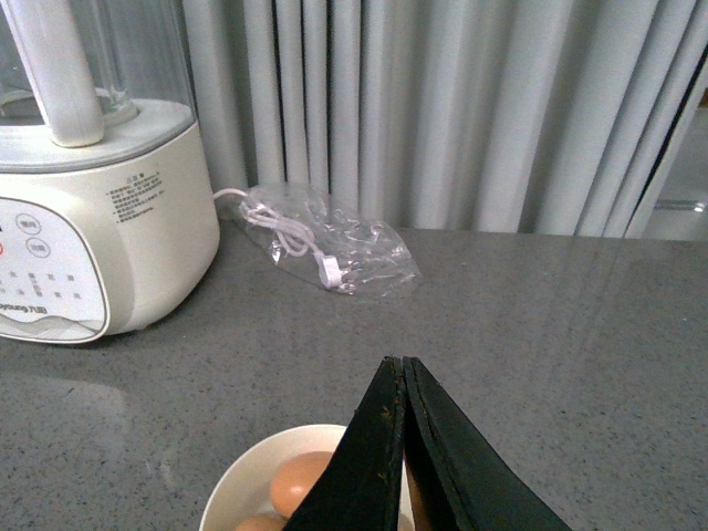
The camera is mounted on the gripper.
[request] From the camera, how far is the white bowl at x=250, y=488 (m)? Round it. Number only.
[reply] 0.25
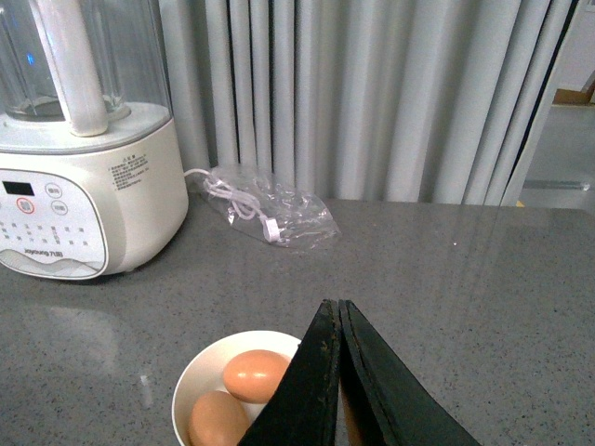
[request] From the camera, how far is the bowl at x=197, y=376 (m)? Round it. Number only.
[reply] 0.29
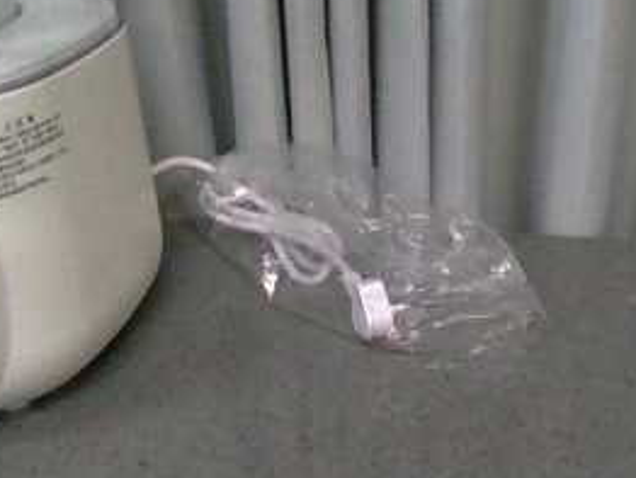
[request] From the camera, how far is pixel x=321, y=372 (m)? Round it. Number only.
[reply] 0.52
